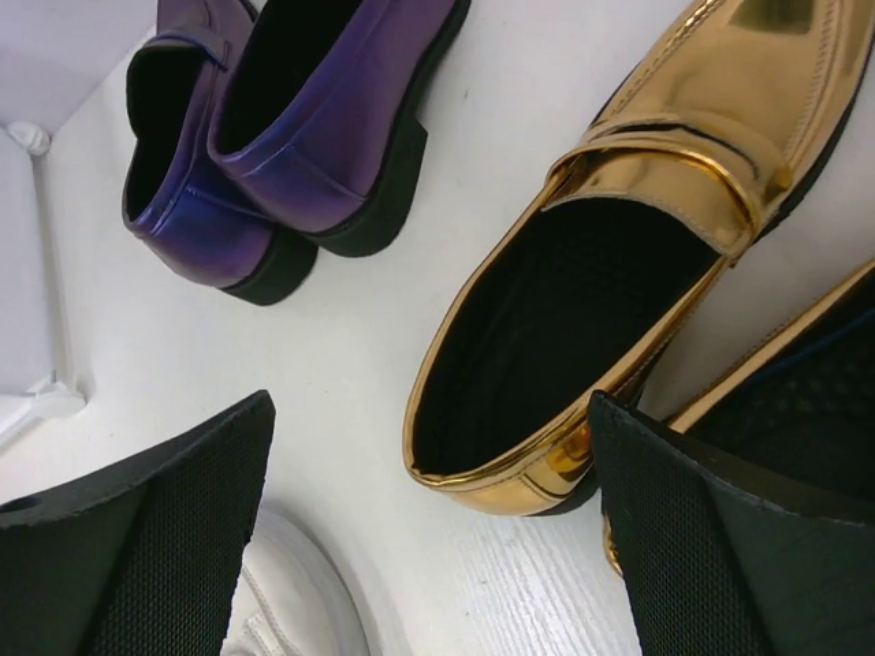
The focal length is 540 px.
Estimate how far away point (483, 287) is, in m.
0.204
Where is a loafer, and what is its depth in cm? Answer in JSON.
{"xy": [718, 133], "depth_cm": 18.3}
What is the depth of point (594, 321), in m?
0.205
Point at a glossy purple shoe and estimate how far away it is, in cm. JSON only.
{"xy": [317, 133], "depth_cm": 25.8}
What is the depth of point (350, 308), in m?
0.330
